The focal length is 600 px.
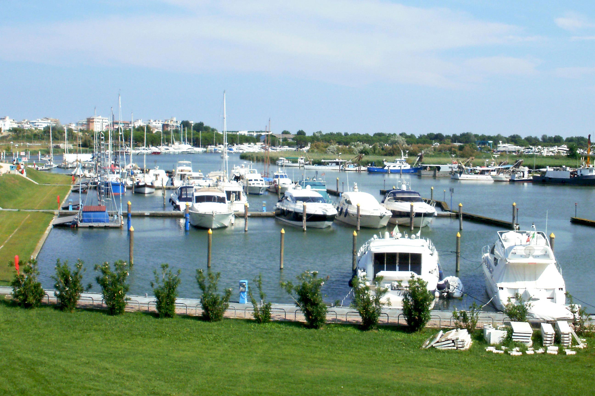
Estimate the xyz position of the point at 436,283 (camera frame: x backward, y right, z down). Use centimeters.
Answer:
(-2570, 593, 366)

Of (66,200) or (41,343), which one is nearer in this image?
(41,343)

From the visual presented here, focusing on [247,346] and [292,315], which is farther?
[292,315]

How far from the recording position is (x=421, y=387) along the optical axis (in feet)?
45.0

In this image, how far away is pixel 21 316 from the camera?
18.9m

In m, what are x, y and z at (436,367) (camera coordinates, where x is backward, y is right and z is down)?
(-15.30, 3.53, 4.30)

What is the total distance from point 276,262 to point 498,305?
565 inches

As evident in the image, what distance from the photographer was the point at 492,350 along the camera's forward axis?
54.2 ft

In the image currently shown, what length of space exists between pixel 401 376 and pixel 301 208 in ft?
110

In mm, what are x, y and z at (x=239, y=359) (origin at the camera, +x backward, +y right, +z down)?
(-15758, -1504, 4237)

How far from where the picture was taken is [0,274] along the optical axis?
2695 cm

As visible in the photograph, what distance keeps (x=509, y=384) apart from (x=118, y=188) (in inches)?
2611

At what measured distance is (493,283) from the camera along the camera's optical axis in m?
26.4

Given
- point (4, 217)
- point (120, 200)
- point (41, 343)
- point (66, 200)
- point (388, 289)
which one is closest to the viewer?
point (41, 343)

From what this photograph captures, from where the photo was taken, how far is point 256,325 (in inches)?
744

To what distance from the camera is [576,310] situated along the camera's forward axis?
19797 millimetres

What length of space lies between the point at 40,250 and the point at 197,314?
68.4 ft

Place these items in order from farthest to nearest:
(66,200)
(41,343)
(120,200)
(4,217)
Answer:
(66,200)
(120,200)
(4,217)
(41,343)

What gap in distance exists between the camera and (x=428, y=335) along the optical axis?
60.1 ft

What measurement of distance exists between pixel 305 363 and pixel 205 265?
1984cm

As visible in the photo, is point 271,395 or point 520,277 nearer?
point 271,395

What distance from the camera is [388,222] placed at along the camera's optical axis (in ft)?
167

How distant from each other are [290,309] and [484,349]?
7296mm
